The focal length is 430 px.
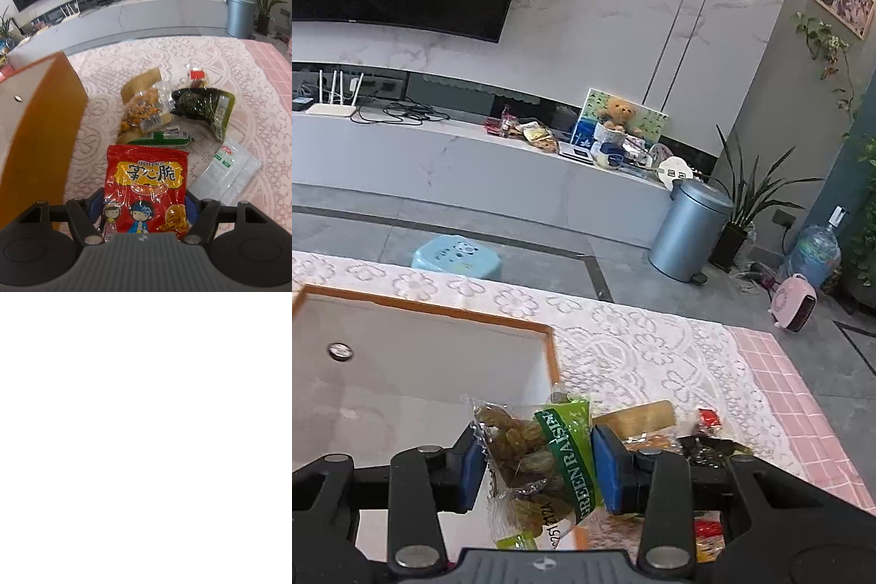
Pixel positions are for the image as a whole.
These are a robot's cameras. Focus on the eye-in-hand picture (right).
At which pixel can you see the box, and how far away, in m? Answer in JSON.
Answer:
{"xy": [429, 311], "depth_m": 0.315}

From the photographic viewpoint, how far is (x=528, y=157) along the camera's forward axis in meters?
1.58

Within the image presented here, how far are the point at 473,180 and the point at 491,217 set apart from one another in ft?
0.55

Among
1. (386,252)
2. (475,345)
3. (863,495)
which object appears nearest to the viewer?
(475,345)

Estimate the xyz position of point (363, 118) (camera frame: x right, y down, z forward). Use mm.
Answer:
(-802, -676, 1360)

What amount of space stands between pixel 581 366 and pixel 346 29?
1.70m

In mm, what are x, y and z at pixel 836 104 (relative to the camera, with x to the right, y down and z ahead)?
(1402, -1057, 1888)

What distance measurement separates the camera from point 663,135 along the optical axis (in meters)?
1.88

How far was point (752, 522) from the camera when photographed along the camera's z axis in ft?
0.21

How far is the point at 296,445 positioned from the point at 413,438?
10.4cm

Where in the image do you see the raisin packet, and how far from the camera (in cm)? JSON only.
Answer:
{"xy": [542, 465], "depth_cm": 12.7}

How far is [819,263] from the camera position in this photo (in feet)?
7.10

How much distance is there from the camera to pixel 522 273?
139.7cm

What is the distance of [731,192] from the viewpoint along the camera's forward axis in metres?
2.06

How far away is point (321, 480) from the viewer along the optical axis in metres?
0.07

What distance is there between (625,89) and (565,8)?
17.57 inches

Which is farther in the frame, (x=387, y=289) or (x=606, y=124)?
(x=606, y=124)

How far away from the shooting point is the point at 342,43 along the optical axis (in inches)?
52.30

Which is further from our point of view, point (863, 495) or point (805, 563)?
point (863, 495)
